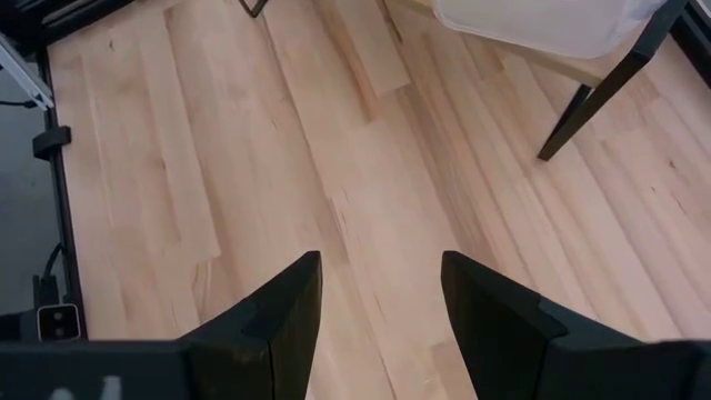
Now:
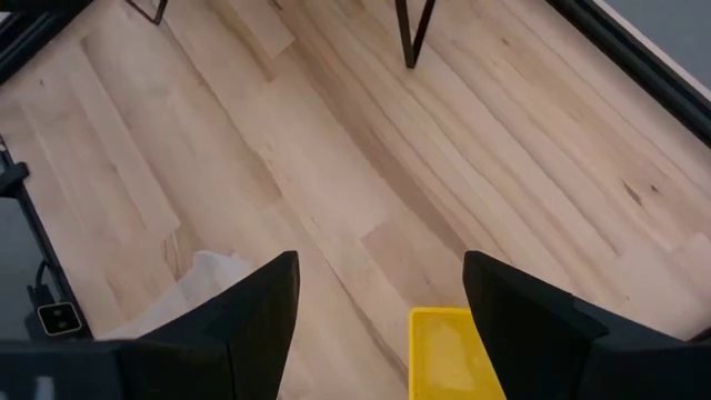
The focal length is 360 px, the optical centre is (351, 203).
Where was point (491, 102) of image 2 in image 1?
[635, 233]
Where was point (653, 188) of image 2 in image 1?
out of view
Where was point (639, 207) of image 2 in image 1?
out of view
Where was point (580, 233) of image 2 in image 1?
out of view
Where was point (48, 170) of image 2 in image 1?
[92, 143]
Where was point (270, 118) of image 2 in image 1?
[357, 164]
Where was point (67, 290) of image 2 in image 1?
[75, 289]
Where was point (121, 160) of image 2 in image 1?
[173, 157]
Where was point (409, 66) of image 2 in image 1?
[542, 156]
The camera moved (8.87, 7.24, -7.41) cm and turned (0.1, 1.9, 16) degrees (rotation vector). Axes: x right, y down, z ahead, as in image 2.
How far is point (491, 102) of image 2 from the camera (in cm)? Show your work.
In image 1: (635, 233)
Lens distortion: small
Without the rotation = (635, 233) rotated by (-0.1, -1.9, -16) degrees = (614, 157)
Shift in x = 614 - 491 = 123 px
Pixels from centre = 614 - 351 = 263 px
Depth = (focal length * move right - pixels from centre * move ahead) / shift = (360 * 8.87 - 263 * (-7.41)) / 123 = (3193.2 - (-1948.83)) / 123 = 5142.03 / 123 = 41.8 cm
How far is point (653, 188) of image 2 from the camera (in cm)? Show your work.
In image 1: out of view, so can't triangulate
Depth by eye ≈ 36.2 cm
